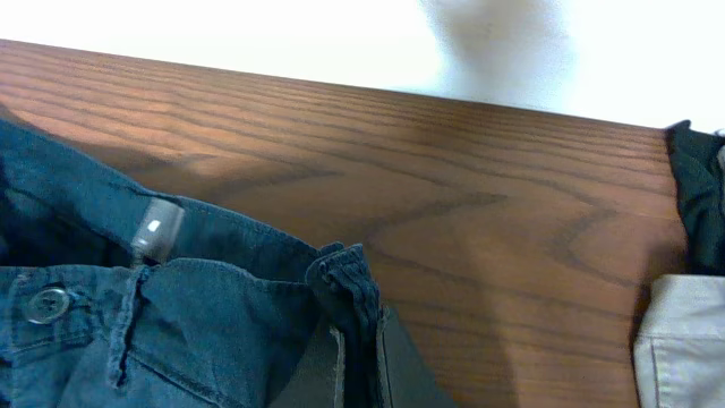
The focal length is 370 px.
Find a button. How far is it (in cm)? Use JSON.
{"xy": [47, 305], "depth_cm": 18.7}
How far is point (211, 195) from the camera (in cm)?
24.3
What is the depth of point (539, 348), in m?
0.230
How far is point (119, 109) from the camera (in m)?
0.253
